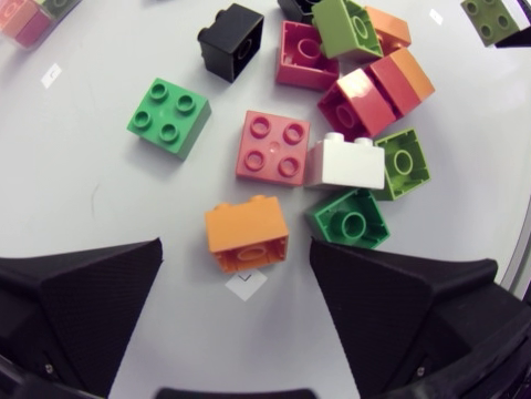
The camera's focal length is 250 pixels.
- What gripper opening do I need for the orange brick at <247, 228> in cm?
- 3.1 centimeters
- If I'm looking through this camera, how far away is the orange brick at <247, 228> in cm?
- 9.7 centimeters
